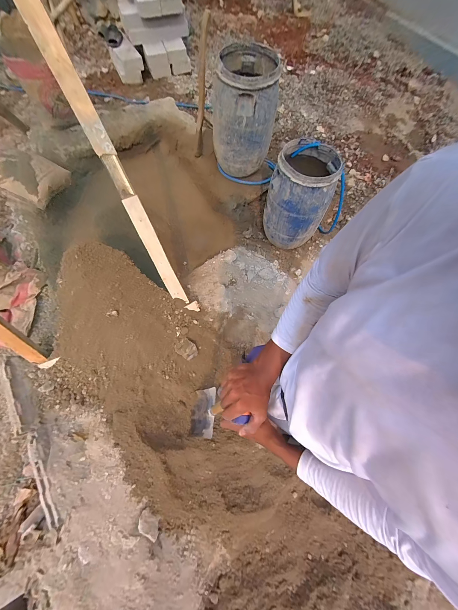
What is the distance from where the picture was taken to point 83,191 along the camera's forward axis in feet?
6.320

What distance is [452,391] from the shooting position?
14.9 centimetres

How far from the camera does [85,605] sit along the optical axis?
3.061 ft

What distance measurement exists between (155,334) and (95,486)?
0.763 metres

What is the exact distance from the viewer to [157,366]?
1287 mm

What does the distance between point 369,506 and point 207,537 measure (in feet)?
3.925

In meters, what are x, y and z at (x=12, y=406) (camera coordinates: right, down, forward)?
(-1.087, 0.511, 1.140)

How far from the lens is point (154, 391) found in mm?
1281

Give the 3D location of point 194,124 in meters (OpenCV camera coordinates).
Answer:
(-0.300, -1.551, 1.956)

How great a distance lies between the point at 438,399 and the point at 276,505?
4.814 feet

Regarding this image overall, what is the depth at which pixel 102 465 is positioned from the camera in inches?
44.40

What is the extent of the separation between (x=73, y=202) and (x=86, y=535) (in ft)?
7.270

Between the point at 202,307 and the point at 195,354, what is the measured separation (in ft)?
0.910

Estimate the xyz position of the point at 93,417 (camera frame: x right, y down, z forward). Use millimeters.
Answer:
(-727, 604, 1221)

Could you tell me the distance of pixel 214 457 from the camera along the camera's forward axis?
1.248 m

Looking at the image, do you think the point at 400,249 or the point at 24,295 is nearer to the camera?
the point at 400,249

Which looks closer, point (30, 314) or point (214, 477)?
point (214, 477)

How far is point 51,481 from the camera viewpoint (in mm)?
1053

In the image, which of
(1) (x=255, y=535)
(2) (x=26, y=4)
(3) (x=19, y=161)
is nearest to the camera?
(2) (x=26, y=4)

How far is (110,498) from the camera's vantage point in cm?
108.6

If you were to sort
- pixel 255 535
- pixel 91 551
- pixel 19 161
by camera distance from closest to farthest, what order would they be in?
pixel 91 551
pixel 255 535
pixel 19 161

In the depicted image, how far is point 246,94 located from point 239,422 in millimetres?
1572

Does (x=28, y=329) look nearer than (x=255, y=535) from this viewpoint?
No
